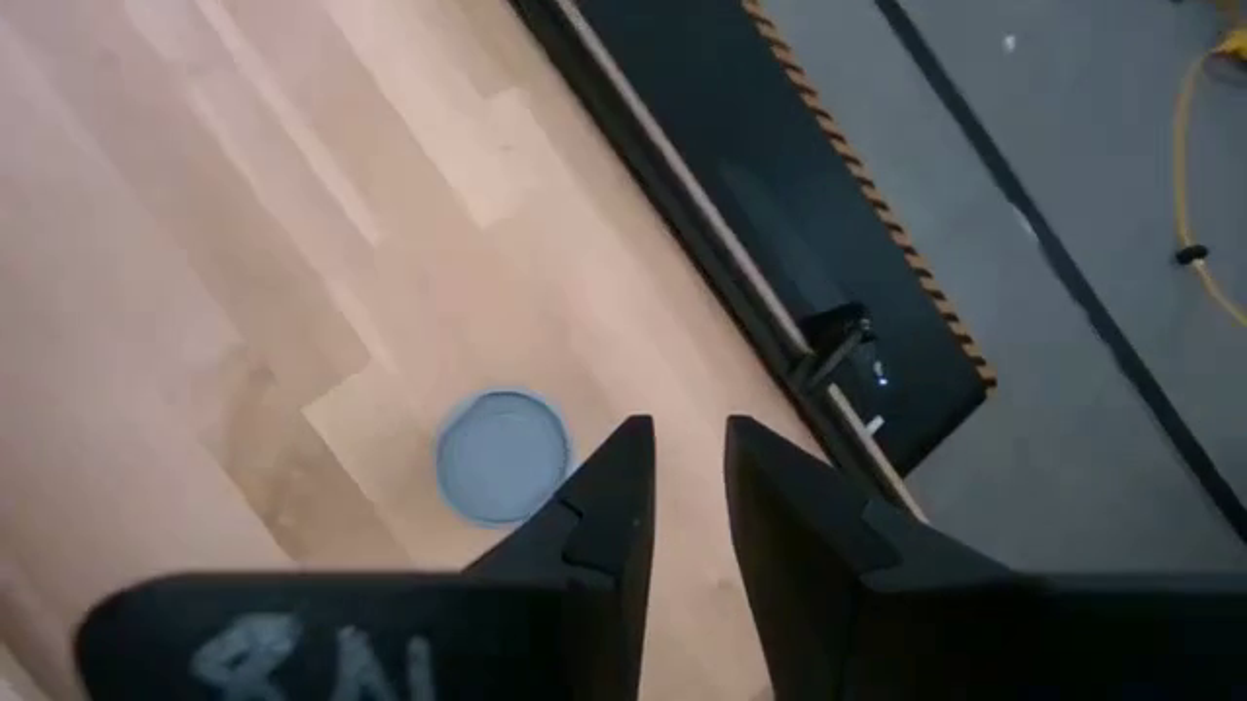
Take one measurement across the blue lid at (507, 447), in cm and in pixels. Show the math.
Physical size ≈ 6.3 cm
Endpoints: (451, 504), (550, 405)
Size in the image = sqrt((550 - 451)^2 + (504 - 405)^2) = 140 px
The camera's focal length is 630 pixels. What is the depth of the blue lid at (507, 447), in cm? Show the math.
Depth = focal length * physical size / size in the image = 630 * 6.3 / 140 = 28.4 cm
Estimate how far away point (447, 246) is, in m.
0.38
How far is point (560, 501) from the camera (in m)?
0.07
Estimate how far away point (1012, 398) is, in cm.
161.5
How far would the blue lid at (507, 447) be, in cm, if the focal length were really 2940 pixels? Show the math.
Depth = focal length * physical size / size in the image = 2940 * 6.3 / 140 = 132.3 cm
